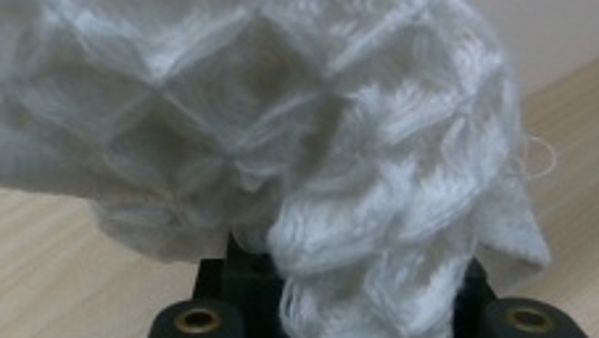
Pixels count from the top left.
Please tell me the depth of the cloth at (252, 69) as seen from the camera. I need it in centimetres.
6.5 cm
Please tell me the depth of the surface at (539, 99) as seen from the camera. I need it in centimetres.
20.4 cm
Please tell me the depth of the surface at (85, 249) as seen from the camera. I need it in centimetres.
18.6 cm
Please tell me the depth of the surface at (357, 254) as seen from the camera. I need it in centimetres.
6.9 cm
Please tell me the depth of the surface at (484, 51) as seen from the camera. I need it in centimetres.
7.4 cm
